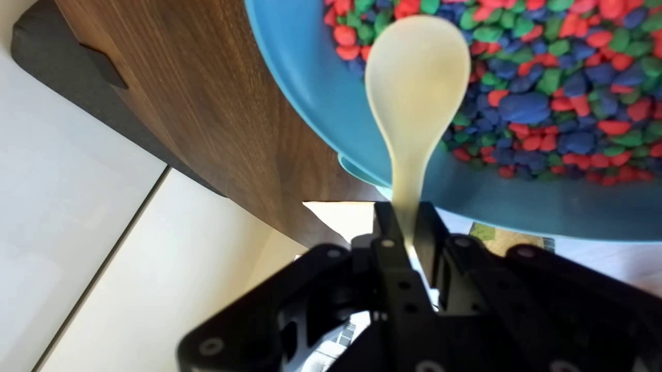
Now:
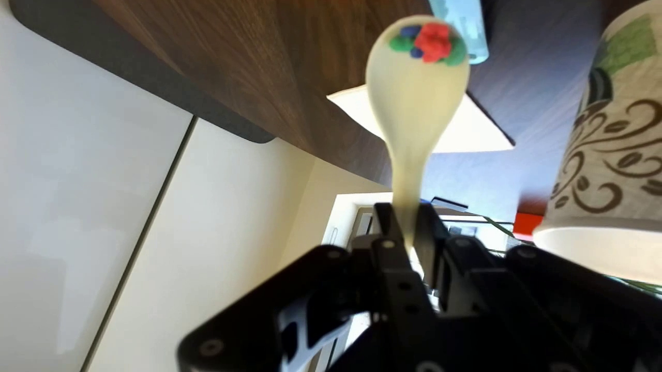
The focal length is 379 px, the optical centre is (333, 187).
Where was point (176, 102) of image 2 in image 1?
[154, 151]
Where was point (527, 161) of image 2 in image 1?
hidden
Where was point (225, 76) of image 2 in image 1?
[224, 173]
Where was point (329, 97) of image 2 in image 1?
[304, 202]
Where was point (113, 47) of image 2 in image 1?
[103, 97]
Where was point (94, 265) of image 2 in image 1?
[37, 306]
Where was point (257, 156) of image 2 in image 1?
[222, 210]
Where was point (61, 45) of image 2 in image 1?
[52, 88]
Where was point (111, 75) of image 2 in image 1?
[94, 120]
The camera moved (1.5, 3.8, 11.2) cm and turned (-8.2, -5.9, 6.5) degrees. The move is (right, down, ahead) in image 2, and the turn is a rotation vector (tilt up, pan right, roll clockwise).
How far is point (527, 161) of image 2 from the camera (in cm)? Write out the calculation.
Same point in image 1: hidden, so can't triangulate
Estimated depth: about 36.5 cm
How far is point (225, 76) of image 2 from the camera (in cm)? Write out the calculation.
Same point in image 1: (224, 173)
Lens distortion: small
With the camera's turn undone = (224, 173) rotated by (8.2, 5.9, -6.5) degrees = (260, 129)
Disparity in y = 129 - 76 = 53 px
Pixels from centre = 129 - 187 = -58 px
Depth = (focal length * move down - pixels from centre * move ahead) / disparity = (379 * 3.8 - (-58) * 11.2) / 53 = (1440.2 - (-649.6)) / 53 = 2089.8 / 53 = 39.4 cm
